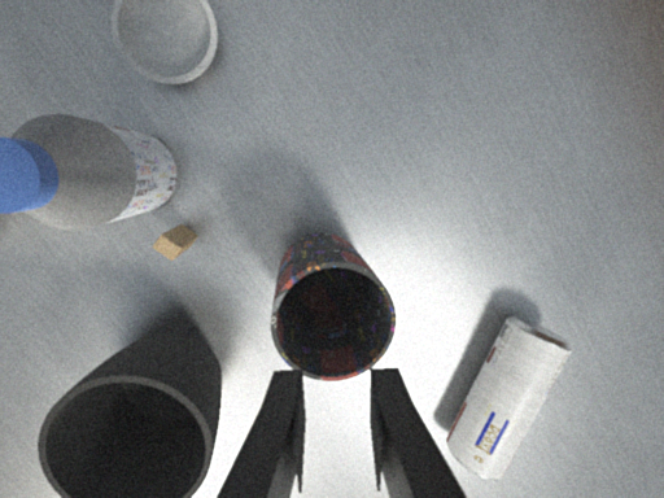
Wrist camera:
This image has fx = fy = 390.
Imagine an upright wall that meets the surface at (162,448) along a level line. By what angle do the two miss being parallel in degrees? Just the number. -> 8
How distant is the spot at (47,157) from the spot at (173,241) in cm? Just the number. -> 10.8
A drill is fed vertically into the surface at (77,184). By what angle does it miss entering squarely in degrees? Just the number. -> 62
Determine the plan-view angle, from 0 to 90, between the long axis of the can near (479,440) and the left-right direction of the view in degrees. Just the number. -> 67
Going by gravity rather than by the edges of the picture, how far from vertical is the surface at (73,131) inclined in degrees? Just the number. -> 28
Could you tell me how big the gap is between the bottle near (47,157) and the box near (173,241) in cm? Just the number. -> 1.9
